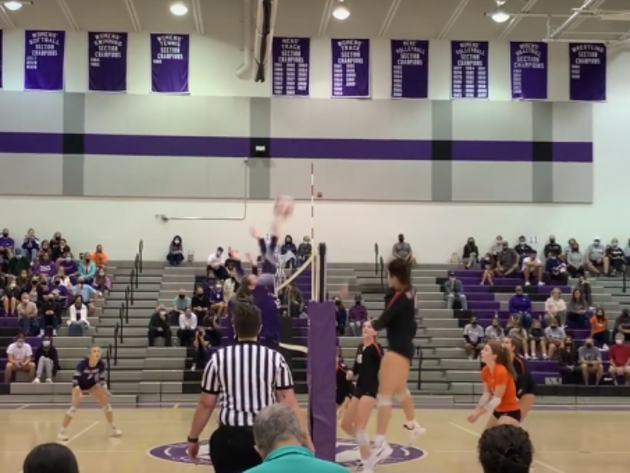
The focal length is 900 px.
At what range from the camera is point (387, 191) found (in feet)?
88.6

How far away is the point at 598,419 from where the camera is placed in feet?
54.1

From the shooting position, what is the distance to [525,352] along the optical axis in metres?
20.9

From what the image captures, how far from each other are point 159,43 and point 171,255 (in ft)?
20.3

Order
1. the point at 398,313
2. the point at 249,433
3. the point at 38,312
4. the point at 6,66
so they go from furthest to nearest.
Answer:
the point at 6,66 → the point at 38,312 → the point at 398,313 → the point at 249,433

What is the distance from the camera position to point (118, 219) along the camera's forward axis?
86.8ft

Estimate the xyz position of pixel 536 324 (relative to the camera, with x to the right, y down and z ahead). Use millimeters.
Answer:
(5356, 2140, 21814)

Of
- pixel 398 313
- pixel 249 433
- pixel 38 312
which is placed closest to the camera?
pixel 249 433

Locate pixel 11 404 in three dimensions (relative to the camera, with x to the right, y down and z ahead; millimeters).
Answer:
(-6348, 3508, 18745)

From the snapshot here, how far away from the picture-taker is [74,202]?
26298 millimetres

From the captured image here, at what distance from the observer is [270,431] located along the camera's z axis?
3855mm

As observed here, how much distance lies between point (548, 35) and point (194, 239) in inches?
461

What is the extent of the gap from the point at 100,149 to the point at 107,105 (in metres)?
1.33

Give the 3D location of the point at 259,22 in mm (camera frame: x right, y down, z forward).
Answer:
(-1369, -5240, 22032)

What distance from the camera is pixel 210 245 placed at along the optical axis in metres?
26.5

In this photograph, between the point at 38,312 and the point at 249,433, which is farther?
the point at 38,312

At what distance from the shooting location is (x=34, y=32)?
84.7 feet

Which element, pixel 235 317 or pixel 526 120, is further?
pixel 526 120

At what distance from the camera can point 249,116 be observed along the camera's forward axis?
26669 mm

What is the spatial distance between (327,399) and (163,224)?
2039 centimetres

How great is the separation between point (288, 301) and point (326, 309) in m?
13.3

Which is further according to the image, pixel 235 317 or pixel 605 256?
pixel 605 256

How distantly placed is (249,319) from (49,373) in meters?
15.6
